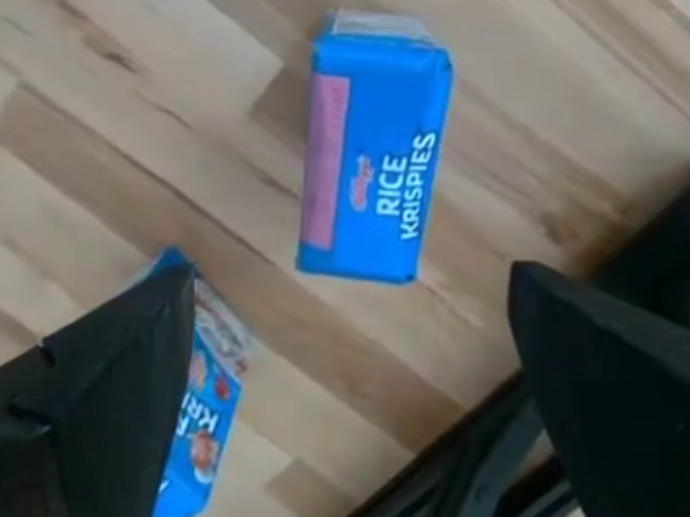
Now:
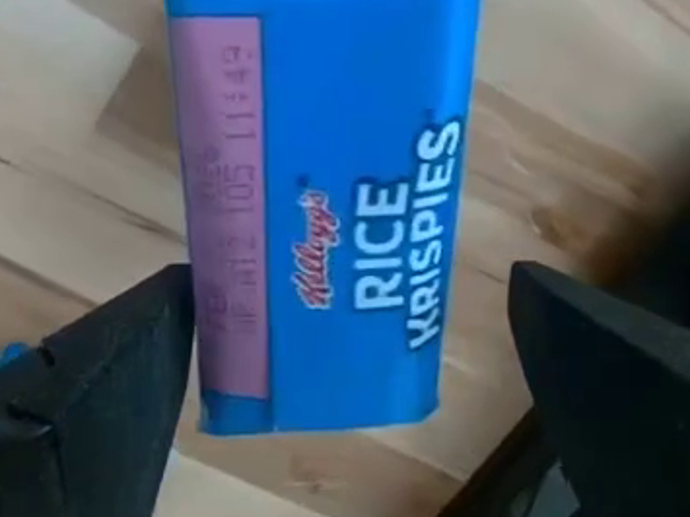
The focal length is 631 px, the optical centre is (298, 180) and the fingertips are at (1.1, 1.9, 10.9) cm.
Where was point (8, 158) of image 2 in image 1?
[191, 124]
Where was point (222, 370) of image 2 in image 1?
[312, 232]
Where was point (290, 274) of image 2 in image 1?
[348, 191]
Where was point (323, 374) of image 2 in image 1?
[359, 241]
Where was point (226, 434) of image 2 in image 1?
[307, 272]
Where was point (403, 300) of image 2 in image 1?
[399, 213]
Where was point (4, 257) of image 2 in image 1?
[175, 188]
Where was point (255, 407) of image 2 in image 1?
[323, 255]
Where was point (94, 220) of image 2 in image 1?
[235, 172]
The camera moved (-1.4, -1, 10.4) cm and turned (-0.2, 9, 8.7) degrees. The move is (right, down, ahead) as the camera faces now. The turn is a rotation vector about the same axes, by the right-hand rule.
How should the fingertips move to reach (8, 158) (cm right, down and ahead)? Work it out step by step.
Same point in image 1: (191, 124)
Lens distortion: small
With the camera's turn undone = (191, 124) rotated by (0.2, -9, -8.7) degrees = (78, 145)
Shift in x = 78 - 8 = 70 px
Pixels from centre = 78 - 298 = -220 px
Depth = (focal length × move right - pixels from centre × move ahead) / shift = (631 × (-1.4) - (-220) × 10.4) / 70 = (-883.4 - (-2288)) / 70 = 1404.6 / 70 = 20.1 cm
Right of the camera = (x - centre x) × depth / focal length = (8 - 298) × 20.1 / 631 = -9.2 cm
Down from the camera = (y - centre y) × depth / focal length = (158 - 180) × 20.1 / 631 = -0.7 cm
From the fingertips = (right, down, depth) - fingertips = (-9.2, -0.7, 20.1) - (1.1, 1.9, 10.9) = (-10.3, -2.6, 9.2) cm
Between the fingers? no
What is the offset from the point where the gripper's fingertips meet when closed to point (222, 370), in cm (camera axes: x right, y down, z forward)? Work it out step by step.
Same point in image 1: (312, 232)
Lens distortion: small
With the camera's turn undone = (312, 232) rotated by (0.2, -9, -8.7) degrees = (220, 235)
Shift in y = 235 - 370 = -135 px
Pixels from centre = 235 - 180 = 55 px
Depth = (focal length × move down - pixels from centre × move ahead) / shift = (631 × (-1) - 55 × 10.4) / (-135) = (-631 - 572) / (-135) = -1203 / (-135) = 8.9 cm
Right of the camera = (x - centre x) × depth / focal length = (222 - 298) × 8.9 / 631 = -1.1 cm
Down from the camera = (y - centre y) × depth / focal length = (370 - 180) × 8.9 / 631 = 2.7 cm
From the fingertips = (right, down, depth) - fingertips = (-1.1, 2.7, 8.9) - (1.1, 1.9, 10.9) = (-2.2, 0.8, -2.0) cm
Between the fingers? maybe
